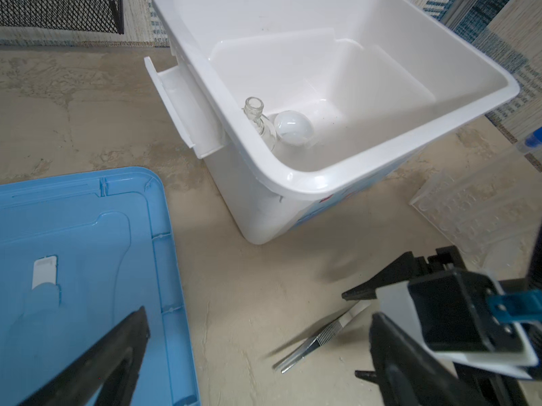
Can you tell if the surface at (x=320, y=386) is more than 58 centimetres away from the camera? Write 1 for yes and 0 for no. 0
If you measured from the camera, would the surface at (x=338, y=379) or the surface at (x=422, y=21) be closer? surface at (x=338, y=379)
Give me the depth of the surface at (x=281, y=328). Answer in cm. 25.1
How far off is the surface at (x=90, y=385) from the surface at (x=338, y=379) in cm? 25.0
